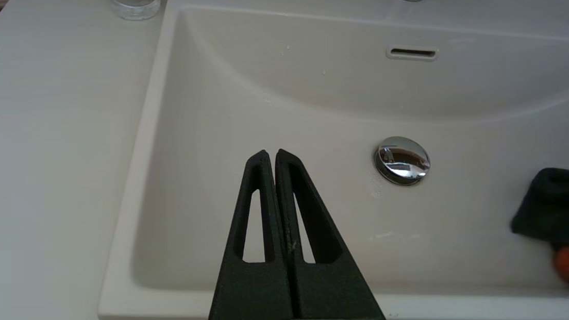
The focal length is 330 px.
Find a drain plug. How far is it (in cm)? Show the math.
Pixel: (402, 159)
Edges: (378, 146), (425, 176)
Span in the image = sqrt((425 - 378)^2 + (176 - 146)^2) = 56 px
Real span ≈ 6.8 cm
Depth = focal length * real span / span in the image = 330 * 6.8 / 56 = 40.1 cm
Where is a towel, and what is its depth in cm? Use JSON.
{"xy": [544, 206], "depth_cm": 38.6}
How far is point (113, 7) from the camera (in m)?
0.456
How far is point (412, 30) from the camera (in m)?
0.410
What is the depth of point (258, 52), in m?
0.430
